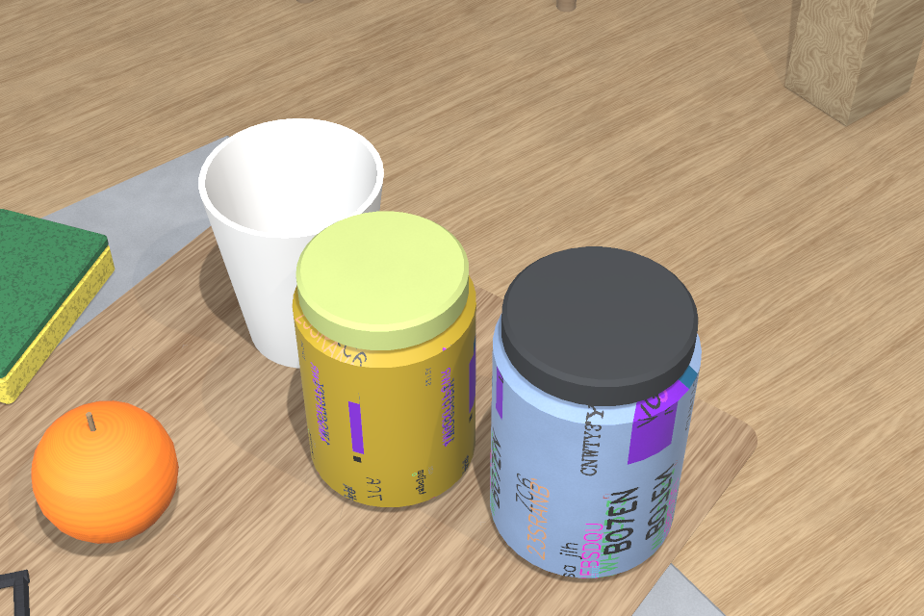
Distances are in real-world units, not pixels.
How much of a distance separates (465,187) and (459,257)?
1.175 metres

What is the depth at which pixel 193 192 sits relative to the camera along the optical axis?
31.36 inches

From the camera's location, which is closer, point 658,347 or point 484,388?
point 658,347

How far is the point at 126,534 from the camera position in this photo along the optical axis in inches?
23.88

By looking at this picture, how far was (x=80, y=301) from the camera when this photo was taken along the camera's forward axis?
72.1 cm

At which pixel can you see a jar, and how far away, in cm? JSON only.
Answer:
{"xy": [387, 357], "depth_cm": 56.7}

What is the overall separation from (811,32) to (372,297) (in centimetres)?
137.5

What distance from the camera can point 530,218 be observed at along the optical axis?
5.612 feet

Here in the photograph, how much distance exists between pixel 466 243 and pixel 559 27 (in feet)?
1.537

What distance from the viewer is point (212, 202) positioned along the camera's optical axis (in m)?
0.656

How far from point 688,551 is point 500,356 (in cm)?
86.7

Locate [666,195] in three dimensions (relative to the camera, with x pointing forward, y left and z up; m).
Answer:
(1.739, -0.253, 0.139)

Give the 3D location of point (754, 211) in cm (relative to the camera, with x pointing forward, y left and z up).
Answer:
(171.8, -35.7, 11.8)

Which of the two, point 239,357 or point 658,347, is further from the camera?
point 239,357

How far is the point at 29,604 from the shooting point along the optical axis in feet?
1.976

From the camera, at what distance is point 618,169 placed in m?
1.774

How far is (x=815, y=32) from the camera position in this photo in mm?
1799

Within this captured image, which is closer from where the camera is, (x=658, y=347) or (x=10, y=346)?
(x=658, y=347)
